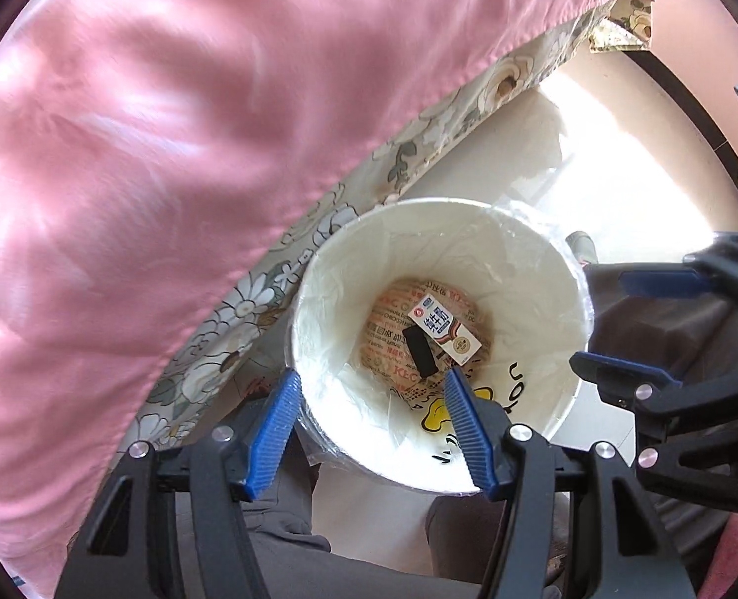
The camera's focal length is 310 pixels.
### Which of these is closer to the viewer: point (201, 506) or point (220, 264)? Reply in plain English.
In the depth comparison of point (201, 506) and point (220, 264), the closer one is point (201, 506).

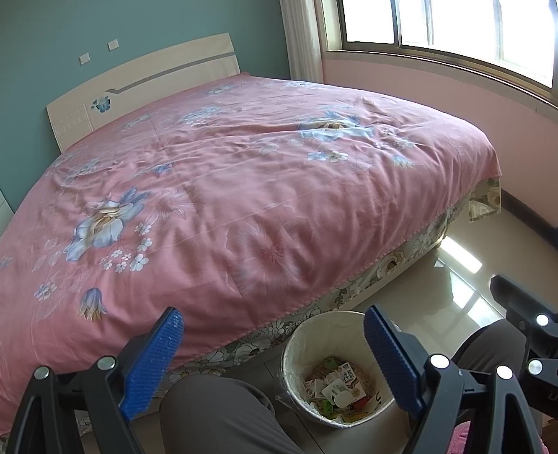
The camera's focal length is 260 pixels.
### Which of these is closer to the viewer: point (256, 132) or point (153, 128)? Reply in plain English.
In the depth comparison of point (256, 132) and point (153, 128), the closer one is point (256, 132).

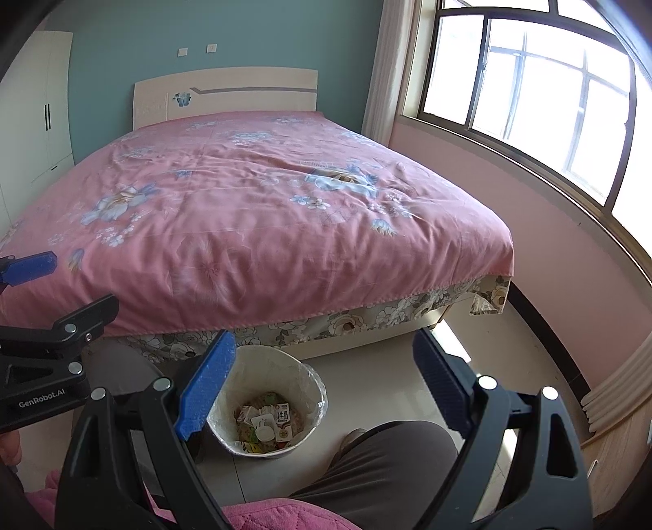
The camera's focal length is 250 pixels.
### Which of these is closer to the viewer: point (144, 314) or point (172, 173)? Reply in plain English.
In the depth comparison of point (144, 314) and point (172, 173), the closer one is point (144, 314).

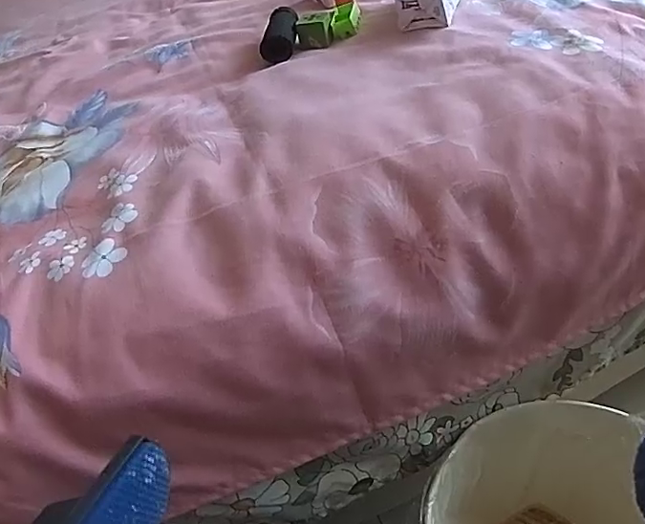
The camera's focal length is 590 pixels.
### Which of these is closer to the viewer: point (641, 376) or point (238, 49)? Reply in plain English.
In the depth comparison of point (641, 376) and point (238, 49), the closer one is point (238, 49).

